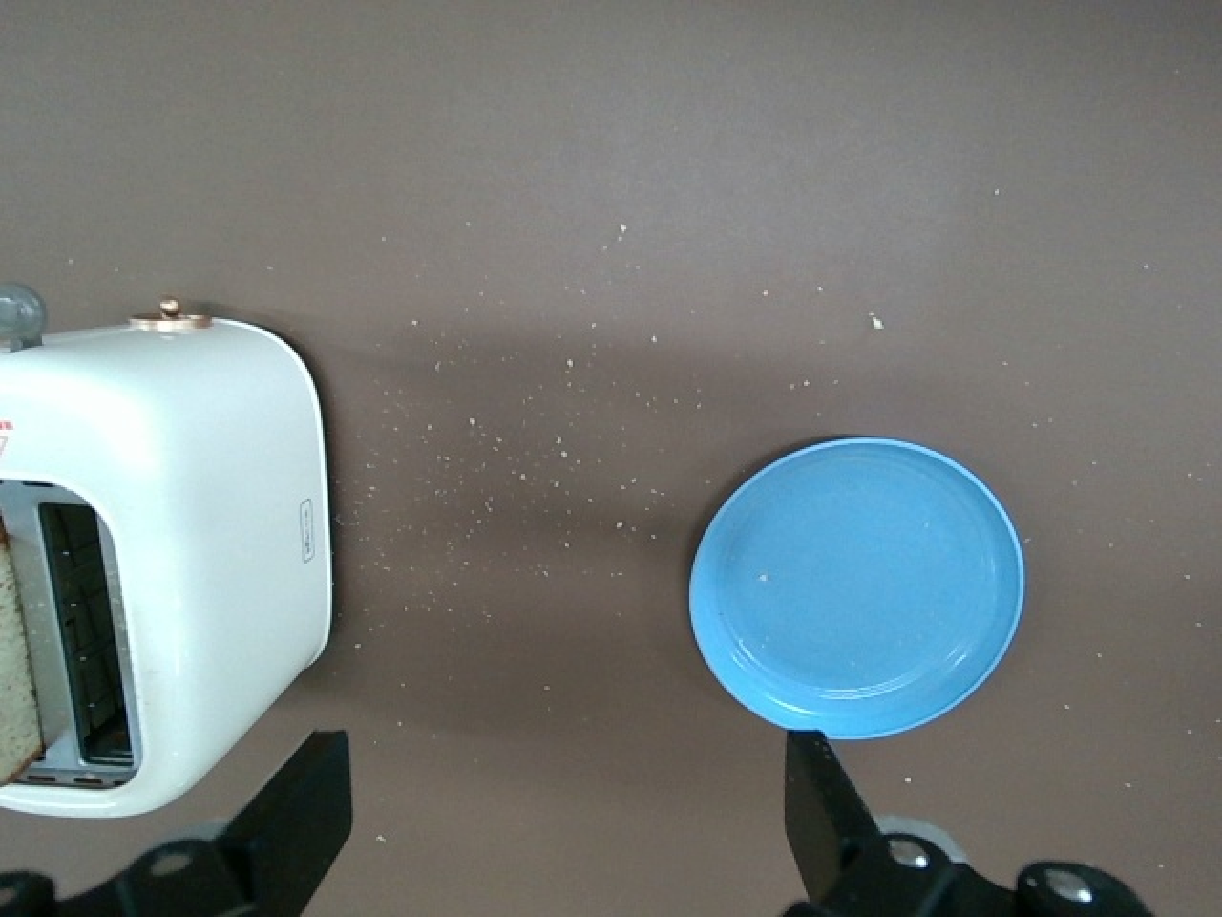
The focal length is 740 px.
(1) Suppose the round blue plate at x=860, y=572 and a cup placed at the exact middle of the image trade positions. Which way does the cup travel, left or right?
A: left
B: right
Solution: B: right
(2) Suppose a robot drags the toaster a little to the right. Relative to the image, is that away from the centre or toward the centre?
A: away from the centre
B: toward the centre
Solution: B: toward the centre
